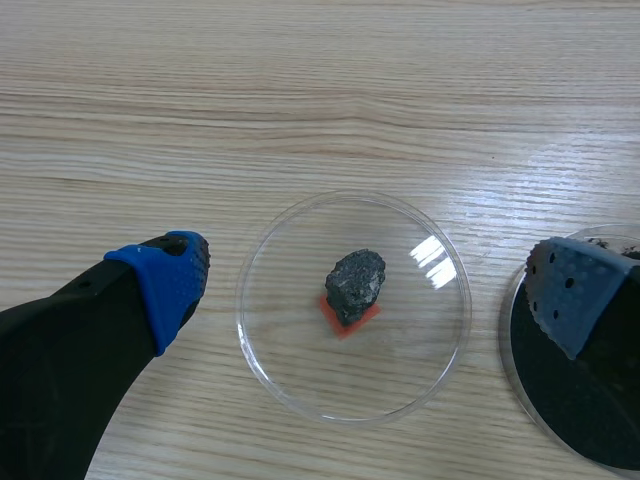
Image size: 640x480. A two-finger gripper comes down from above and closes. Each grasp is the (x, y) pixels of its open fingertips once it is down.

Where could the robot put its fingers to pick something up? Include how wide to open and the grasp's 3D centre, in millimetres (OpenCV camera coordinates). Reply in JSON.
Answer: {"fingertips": [[305, 265], [404, 303]], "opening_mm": 43, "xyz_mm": [12, 15, 162]}

